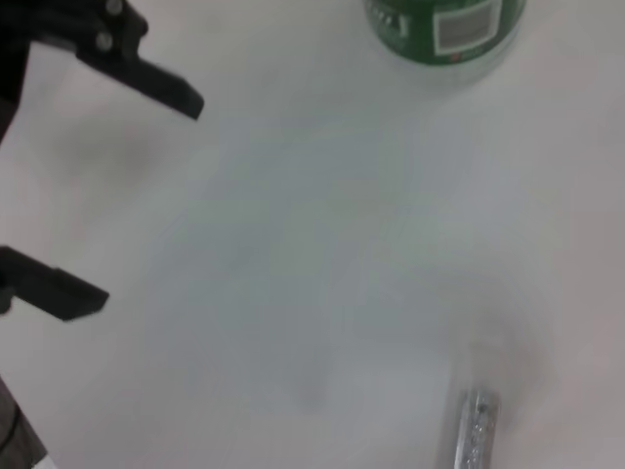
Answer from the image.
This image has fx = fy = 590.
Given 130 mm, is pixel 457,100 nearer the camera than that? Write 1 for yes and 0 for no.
0
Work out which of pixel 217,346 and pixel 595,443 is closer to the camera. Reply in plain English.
Between pixel 217,346 and pixel 595,443, the one closer to the camera is pixel 595,443.
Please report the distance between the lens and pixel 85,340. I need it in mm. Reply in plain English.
From the lens, pixel 85,340 is about 266 mm away.
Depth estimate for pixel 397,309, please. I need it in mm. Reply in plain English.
The distance between the lens and pixel 397,309 is 238 mm.
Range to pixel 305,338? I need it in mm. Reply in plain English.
Looking through the camera, pixel 305,338 is about 245 mm away.
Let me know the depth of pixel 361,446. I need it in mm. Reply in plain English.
Measured from the camera, pixel 361,446 is 235 mm away.
